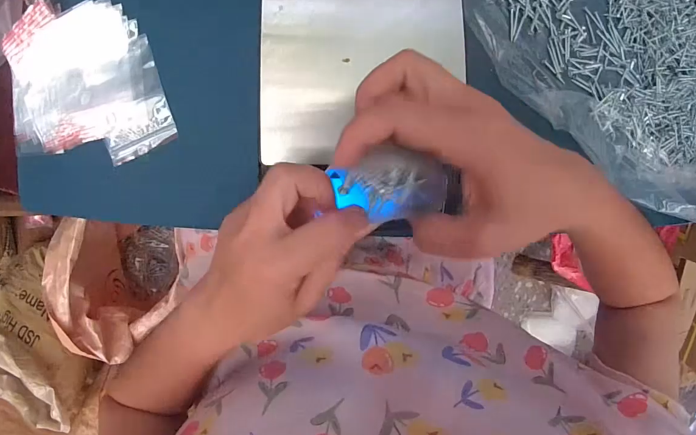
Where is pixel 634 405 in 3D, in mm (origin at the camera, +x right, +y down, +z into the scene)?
(187, 130, 168)

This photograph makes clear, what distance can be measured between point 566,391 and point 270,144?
0.284m

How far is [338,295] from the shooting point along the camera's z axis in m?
0.328

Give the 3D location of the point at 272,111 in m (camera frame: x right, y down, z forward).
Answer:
(-0.055, -0.077, 0.261)

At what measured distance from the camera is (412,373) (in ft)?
0.790

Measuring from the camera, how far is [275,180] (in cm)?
18.2

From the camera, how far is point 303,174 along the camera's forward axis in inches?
7.47

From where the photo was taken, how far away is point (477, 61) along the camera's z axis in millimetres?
294

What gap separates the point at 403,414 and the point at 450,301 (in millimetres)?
140

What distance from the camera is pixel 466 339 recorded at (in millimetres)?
303

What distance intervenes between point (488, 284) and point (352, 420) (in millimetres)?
302

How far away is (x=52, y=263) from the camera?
35.2 centimetres

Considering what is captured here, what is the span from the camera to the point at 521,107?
12.22 inches

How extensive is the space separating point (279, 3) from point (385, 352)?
267 mm

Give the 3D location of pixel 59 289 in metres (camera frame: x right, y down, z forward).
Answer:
(-0.354, 0.101, 0.356)

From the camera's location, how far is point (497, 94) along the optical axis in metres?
0.301
